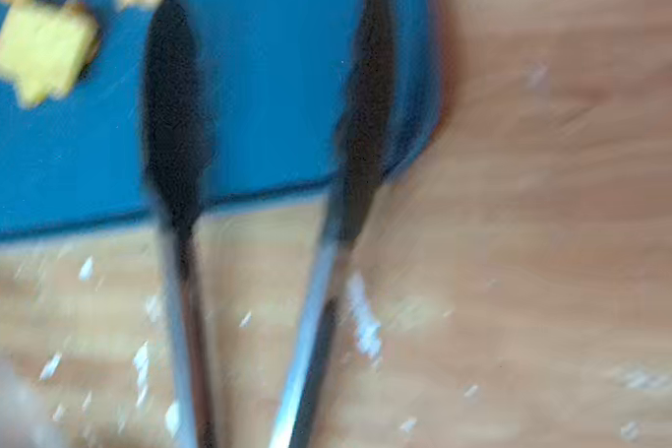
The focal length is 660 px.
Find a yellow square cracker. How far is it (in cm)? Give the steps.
Pixel: (45, 42)
Opposite edges: (17, 98), (64, 5)
Apparent span = sqrt((64 - 17)^2 + (98 - 5)^2) = 104 px
Actual span: about 5.2 cm
Distance from the camera = focal length * actual span / apparent span = 660 * 5.2 / 104 = 33.0 cm
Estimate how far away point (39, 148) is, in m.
0.343
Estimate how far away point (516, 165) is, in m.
0.239
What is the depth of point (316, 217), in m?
0.270
